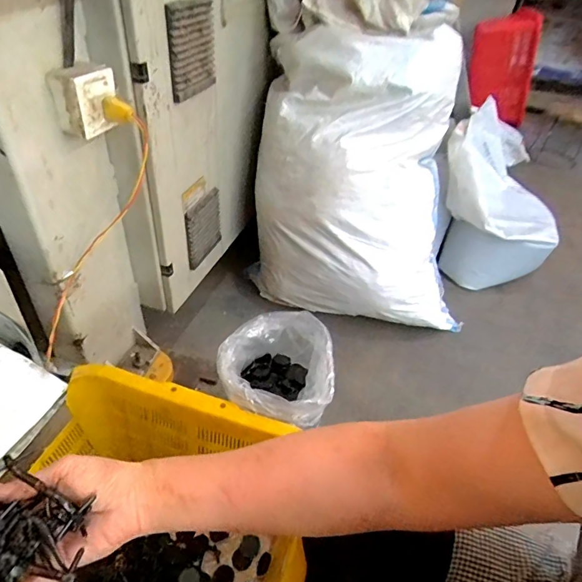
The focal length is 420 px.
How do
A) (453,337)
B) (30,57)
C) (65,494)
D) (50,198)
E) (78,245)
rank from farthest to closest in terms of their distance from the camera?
(453,337) > (78,245) > (50,198) > (30,57) > (65,494)

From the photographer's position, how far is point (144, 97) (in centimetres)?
67.7

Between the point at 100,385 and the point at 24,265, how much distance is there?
23.7 centimetres

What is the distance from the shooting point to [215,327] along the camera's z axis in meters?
1.052

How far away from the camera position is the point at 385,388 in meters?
1.023

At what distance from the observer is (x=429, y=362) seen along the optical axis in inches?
42.93

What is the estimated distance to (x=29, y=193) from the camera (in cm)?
60.1

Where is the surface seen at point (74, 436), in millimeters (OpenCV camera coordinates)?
(-352, 236, 690)

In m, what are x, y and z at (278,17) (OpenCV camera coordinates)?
(-0.029, -0.629, 0.977)

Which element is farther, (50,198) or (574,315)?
(574,315)

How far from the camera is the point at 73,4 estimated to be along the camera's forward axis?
1.876ft

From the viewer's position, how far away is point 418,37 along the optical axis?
2.943 ft

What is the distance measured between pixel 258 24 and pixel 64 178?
0.604 m

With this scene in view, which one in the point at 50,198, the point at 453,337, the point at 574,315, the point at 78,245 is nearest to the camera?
the point at 50,198

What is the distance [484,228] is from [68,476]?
117.3 centimetres

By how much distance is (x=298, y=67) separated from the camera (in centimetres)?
92.5

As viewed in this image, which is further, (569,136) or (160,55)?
(569,136)

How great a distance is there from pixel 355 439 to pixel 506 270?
1128 mm

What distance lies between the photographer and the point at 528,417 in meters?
0.243

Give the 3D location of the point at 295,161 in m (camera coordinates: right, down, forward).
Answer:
(0.009, -0.288, 0.946)

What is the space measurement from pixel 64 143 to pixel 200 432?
0.485 meters

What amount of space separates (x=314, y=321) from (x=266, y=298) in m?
0.504

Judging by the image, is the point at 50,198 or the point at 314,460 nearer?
the point at 314,460
